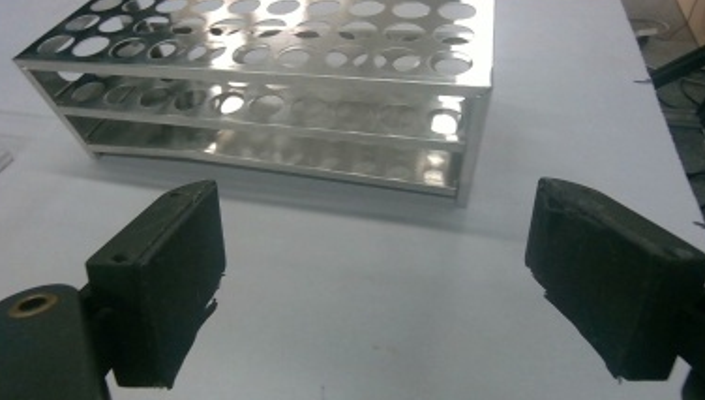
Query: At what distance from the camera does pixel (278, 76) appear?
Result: Looks like 18.2 centimetres.
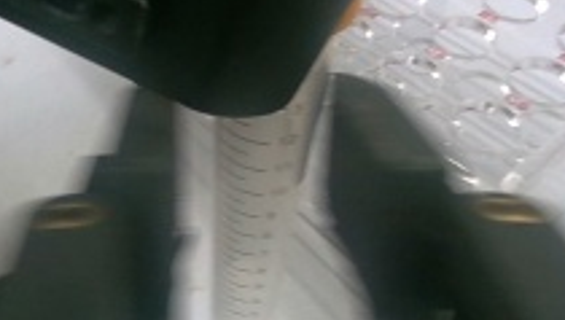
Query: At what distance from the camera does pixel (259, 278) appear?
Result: Looks like 11.5 centimetres.
